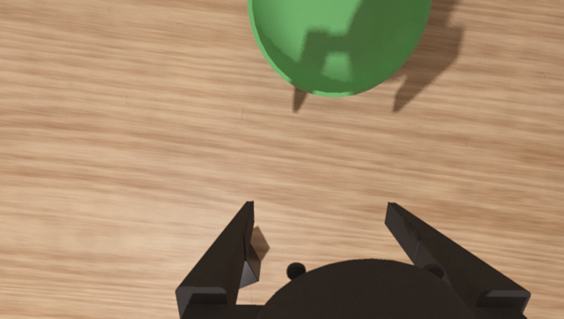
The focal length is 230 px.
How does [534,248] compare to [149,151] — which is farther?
[534,248]

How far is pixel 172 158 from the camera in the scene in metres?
0.196

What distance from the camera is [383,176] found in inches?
7.96

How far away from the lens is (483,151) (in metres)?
0.198

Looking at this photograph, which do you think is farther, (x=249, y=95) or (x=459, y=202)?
(x=459, y=202)

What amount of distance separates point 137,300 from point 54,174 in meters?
0.143

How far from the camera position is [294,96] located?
0.606 ft

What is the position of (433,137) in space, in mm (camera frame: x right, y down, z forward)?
(129, -19, 194)

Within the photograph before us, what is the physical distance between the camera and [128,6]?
168 millimetres

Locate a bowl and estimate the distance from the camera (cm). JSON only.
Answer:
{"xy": [337, 40], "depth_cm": 17.1}

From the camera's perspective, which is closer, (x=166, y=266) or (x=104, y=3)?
(x=104, y=3)

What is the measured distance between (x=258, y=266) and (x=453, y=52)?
241mm

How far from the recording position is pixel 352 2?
0.543 ft

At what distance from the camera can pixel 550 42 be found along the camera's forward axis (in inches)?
6.96

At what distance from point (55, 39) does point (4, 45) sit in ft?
0.130

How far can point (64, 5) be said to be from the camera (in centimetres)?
16.8

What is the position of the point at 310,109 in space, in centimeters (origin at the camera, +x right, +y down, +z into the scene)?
(2.3, -4.1, 18.8)
